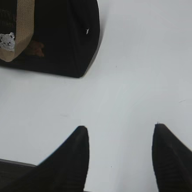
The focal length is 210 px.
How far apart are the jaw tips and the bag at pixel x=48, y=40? 29.7 centimetres
